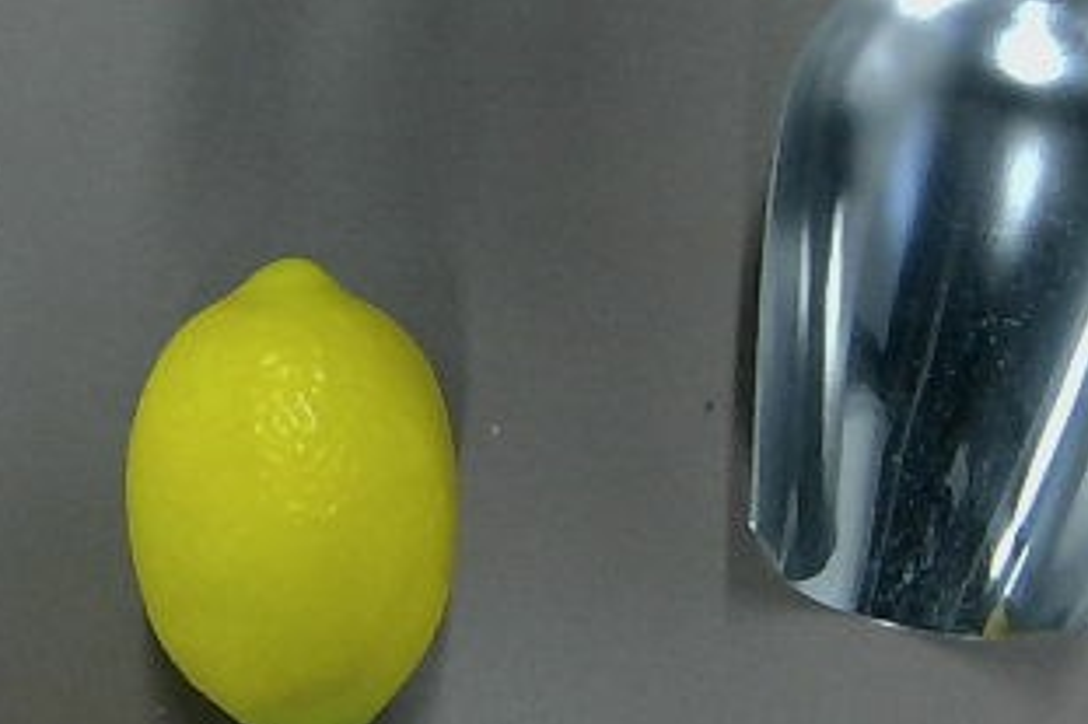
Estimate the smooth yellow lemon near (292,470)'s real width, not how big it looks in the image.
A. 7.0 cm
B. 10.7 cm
A
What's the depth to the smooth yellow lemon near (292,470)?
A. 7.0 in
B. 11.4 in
B
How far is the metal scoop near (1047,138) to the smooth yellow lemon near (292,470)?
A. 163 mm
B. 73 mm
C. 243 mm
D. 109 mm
A
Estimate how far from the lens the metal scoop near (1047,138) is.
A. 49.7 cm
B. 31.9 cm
B
